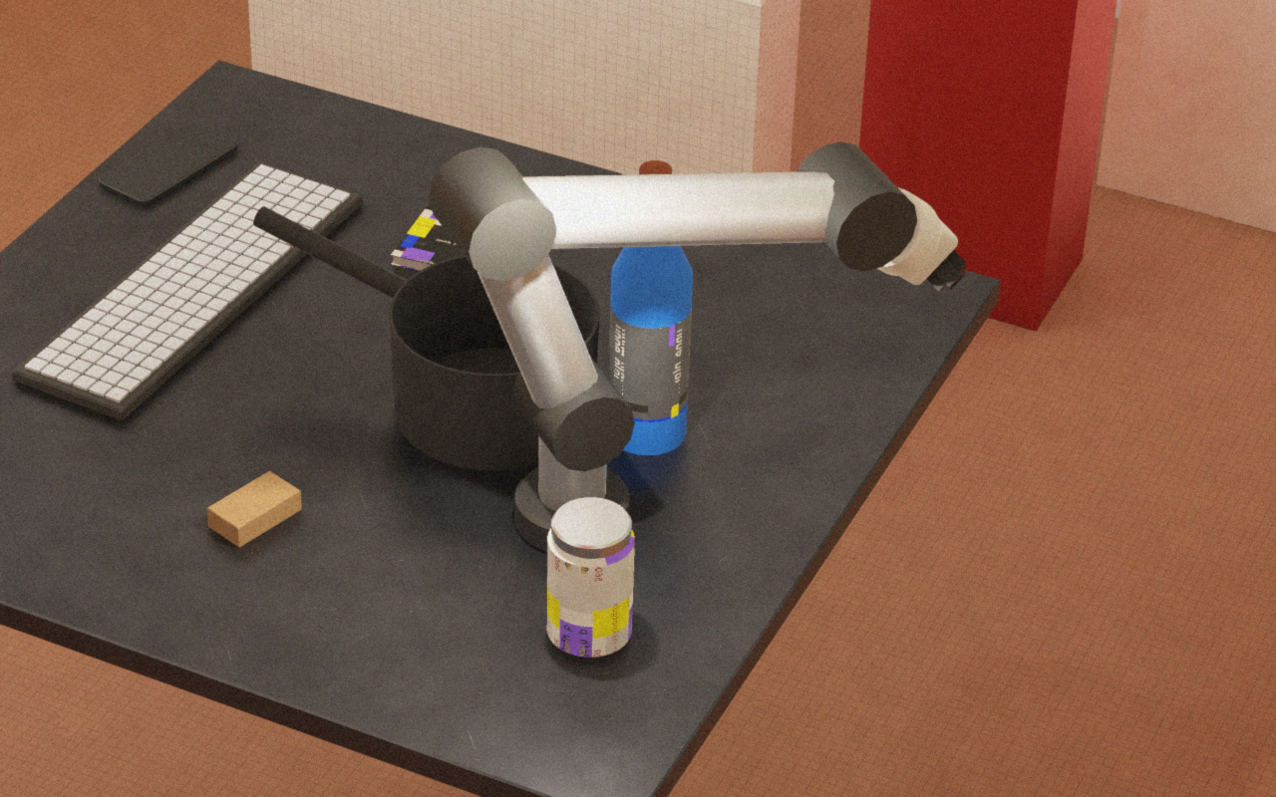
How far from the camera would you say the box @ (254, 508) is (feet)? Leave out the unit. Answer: 9.5
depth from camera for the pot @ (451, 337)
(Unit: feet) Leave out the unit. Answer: 10.2
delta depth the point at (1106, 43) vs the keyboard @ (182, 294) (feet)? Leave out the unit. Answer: 4.1
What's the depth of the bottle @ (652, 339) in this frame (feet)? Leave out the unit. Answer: 9.6
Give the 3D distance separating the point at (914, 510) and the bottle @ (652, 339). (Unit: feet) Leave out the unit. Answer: 4.4
